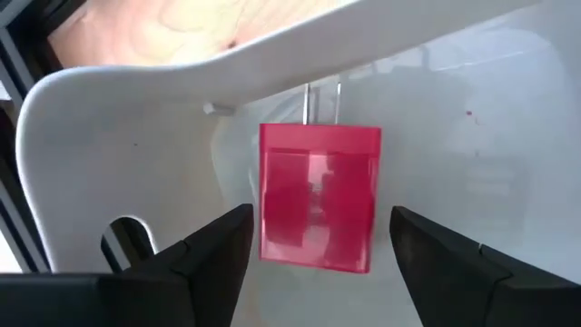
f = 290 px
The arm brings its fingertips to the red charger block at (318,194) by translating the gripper 0.1 cm left, 0.9 cm up and 0.1 cm forward.
